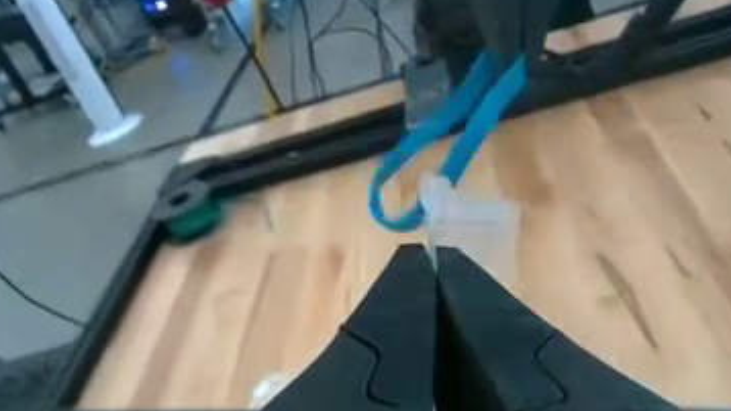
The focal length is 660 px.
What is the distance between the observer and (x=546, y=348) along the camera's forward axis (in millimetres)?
70

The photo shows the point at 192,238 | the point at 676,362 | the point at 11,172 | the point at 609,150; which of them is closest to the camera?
the point at 676,362

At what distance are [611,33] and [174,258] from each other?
1.720 feet

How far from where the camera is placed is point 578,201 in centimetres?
52.3

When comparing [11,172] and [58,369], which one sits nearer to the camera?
[58,369]

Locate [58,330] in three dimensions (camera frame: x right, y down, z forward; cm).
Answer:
(-95.9, 38.6, 209.3)

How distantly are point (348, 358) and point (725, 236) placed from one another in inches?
17.43

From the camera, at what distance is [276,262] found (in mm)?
605

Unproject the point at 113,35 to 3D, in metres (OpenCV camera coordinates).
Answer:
(-1.546, -1.041, 4.006)

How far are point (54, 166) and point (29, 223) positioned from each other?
22.45 inches

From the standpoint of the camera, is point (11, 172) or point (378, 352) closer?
point (378, 352)

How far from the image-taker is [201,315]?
0.578 m

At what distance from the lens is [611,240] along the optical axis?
0.474 m

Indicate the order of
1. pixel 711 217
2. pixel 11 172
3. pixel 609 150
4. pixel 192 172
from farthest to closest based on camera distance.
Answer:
pixel 11 172, pixel 192 172, pixel 609 150, pixel 711 217

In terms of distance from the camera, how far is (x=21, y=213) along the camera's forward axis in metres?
3.006

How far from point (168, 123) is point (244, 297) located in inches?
114.80

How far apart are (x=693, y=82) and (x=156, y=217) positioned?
0.546 meters

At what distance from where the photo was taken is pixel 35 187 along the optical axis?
3.237 m

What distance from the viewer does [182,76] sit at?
3.923 meters

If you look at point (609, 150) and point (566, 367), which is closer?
point (566, 367)

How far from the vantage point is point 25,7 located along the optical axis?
3.149 metres

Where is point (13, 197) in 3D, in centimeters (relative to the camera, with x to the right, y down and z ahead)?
(-172.4, -4.3, 324.3)

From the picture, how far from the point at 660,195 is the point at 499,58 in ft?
1.175
